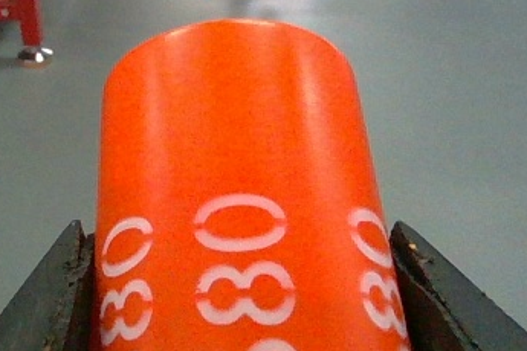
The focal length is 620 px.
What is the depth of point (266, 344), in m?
0.068
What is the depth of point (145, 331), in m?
0.074
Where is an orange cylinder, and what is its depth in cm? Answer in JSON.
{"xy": [251, 339], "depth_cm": 6.9}
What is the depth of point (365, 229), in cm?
8.1
